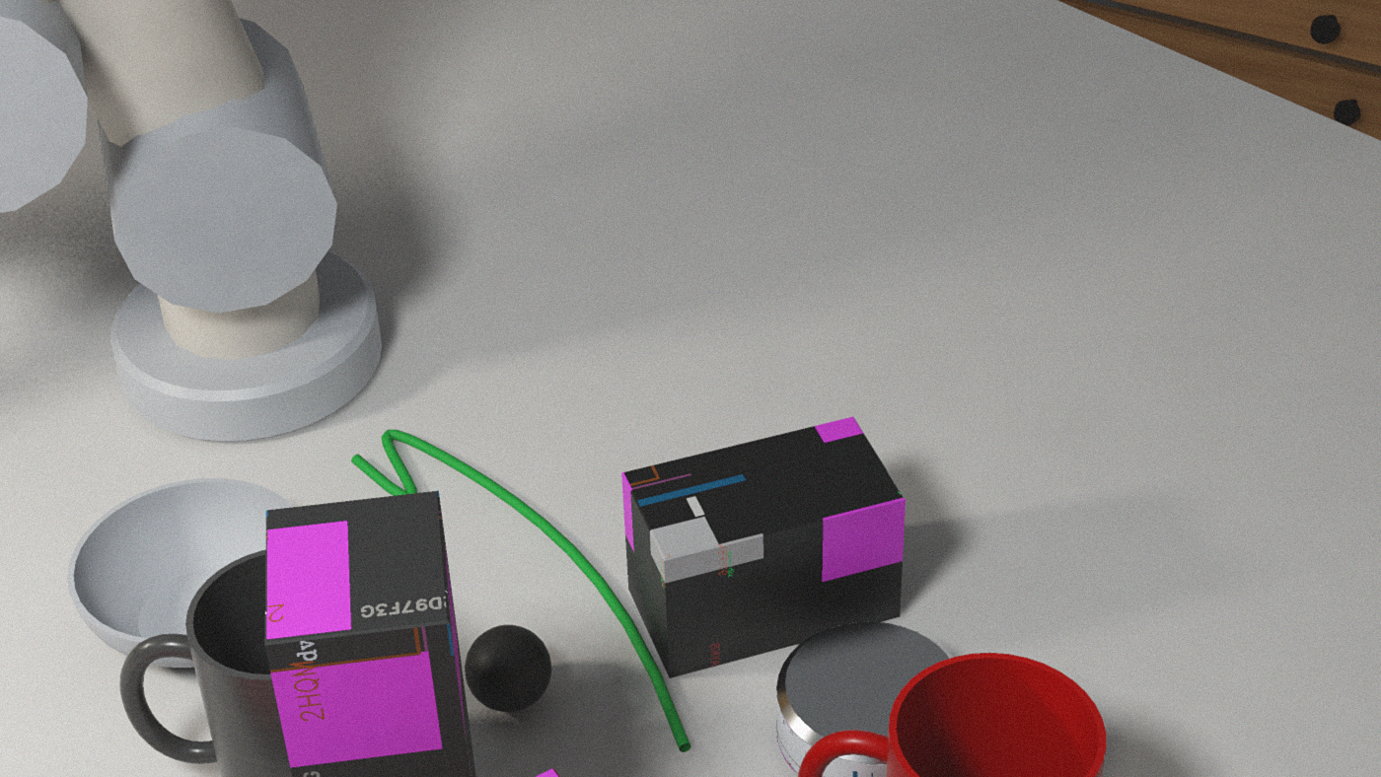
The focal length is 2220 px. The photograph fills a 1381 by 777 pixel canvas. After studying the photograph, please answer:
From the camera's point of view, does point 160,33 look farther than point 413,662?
Yes

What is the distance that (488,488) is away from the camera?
1138mm

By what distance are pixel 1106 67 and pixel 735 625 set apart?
22.93 inches

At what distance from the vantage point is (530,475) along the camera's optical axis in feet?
3.77

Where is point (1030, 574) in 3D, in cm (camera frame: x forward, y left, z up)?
(108.5, -16.6, -9.1)

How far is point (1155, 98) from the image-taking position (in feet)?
4.65

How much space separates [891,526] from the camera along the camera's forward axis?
3.356 ft

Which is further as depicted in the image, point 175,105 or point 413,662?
point 175,105

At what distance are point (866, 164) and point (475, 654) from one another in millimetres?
490

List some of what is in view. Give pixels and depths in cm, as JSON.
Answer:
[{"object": "box", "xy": [763, 544], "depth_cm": 100.3}]

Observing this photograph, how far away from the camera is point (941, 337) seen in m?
1.23

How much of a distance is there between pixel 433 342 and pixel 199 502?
0.633ft

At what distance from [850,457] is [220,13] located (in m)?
0.37

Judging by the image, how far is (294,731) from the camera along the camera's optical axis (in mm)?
796

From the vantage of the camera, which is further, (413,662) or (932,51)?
(932,51)

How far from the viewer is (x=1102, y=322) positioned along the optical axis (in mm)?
1238

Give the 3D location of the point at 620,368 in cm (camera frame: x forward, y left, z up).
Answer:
(121.8, 3.8, 1.1)

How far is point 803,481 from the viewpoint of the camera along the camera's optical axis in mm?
1026
